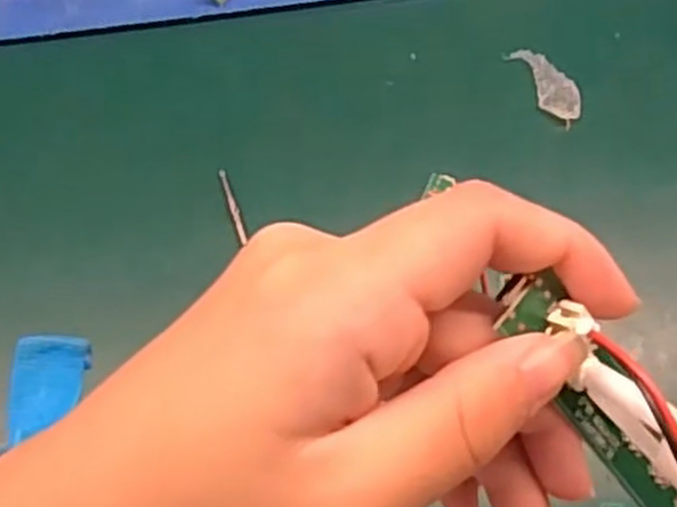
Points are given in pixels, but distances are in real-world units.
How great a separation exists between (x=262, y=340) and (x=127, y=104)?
38.2cm

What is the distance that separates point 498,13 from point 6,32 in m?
0.307

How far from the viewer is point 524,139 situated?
48.4cm

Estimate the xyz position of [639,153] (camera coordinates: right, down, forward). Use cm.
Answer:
(17.7, -5.9, 47.8)

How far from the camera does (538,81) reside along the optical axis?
49.5 cm

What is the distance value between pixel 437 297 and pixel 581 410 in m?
0.051

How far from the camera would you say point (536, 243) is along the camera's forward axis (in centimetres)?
15.7

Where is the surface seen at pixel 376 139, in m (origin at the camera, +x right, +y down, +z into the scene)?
(0.022, -0.067, 0.486)

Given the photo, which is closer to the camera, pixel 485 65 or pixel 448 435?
pixel 448 435

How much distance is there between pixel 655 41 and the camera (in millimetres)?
515

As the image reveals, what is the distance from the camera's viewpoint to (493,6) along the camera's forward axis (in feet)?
1.711

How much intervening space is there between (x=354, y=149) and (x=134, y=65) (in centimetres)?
14.4

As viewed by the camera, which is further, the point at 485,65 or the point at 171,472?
the point at 485,65

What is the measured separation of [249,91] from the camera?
49.8 centimetres

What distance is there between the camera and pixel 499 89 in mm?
495

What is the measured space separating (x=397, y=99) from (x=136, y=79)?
15.7 centimetres

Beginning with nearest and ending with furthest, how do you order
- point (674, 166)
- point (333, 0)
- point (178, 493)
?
point (178, 493) → point (674, 166) → point (333, 0)

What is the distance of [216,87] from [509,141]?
17.8cm

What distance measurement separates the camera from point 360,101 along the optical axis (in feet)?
1.628

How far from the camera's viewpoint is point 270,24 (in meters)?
0.519

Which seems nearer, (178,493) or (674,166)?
(178,493)

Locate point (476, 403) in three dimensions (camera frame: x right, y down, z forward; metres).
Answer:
(0.025, 0.027, 0.150)

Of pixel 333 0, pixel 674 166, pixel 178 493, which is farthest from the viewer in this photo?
pixel 333 0
